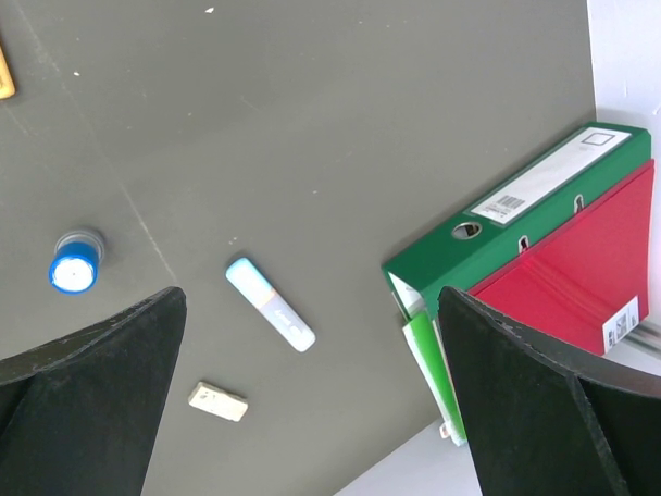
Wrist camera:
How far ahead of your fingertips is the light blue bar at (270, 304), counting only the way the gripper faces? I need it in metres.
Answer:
0.123 m
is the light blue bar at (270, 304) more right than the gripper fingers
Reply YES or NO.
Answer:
NO
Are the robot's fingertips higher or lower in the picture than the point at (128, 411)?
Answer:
Higher
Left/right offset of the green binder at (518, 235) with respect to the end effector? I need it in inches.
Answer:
Right: 7.7 in
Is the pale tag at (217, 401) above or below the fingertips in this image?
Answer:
Below
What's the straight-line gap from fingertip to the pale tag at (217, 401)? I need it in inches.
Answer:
11.8 in
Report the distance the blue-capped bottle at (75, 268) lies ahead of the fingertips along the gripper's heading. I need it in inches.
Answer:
3.1 in
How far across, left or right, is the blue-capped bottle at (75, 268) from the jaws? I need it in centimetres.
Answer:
Left: 15.3 cm
